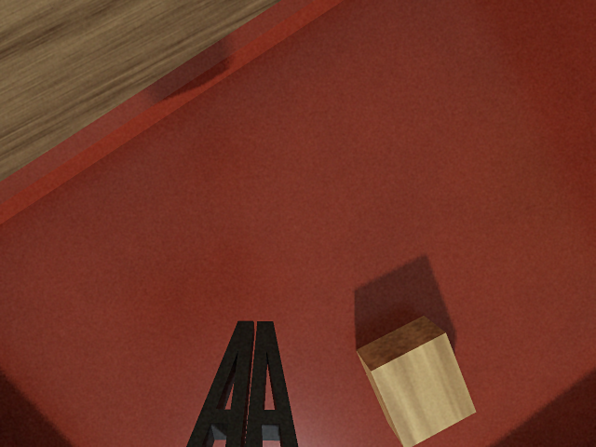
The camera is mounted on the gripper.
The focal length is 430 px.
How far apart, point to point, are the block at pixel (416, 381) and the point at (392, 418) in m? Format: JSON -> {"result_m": 0.019}
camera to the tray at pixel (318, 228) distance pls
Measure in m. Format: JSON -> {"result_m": 0.187}
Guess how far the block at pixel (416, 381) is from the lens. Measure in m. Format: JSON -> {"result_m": 0.184}
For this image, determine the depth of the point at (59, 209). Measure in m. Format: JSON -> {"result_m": 0.167}
